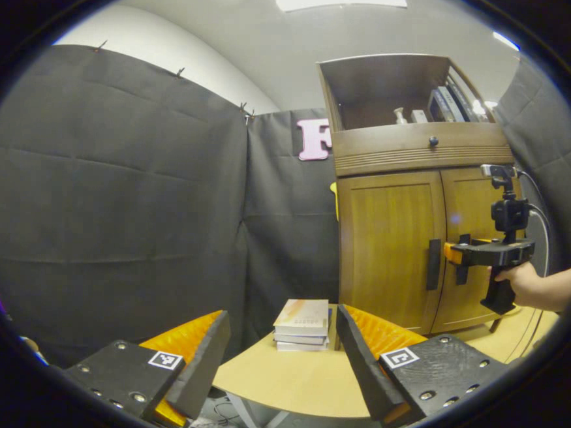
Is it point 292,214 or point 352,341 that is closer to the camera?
point 352,341

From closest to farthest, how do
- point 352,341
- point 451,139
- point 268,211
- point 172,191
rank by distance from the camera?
point 352,341, point 451,139, point 172,191, point 268,211

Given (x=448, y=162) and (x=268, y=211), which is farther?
(x=268, y=211)

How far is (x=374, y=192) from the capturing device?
0.430 m

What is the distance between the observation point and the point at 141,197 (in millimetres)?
673

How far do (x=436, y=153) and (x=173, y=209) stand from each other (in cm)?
92.9

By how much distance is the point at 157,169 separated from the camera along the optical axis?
72.7 centimetres

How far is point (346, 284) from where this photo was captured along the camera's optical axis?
44.4 cm

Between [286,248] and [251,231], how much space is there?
21.7 cm

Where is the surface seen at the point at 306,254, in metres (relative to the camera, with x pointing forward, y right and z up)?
(1.037, 0.106, -0.231)

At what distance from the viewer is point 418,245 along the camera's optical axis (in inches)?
15.58

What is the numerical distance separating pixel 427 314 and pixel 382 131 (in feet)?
1.753

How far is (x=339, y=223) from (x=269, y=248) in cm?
68.4

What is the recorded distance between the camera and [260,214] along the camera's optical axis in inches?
43.38

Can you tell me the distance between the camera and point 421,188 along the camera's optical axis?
39.3 centimetres

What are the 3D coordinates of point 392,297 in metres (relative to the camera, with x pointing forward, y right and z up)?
(0.403, 0.248, -0.219)

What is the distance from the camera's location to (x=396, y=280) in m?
0.403

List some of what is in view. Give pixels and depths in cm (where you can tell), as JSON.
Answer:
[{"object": "light wooden table", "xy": [287, 380]}, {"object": "wooden shoe cabinet", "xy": [406, 245], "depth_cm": 40.1}]
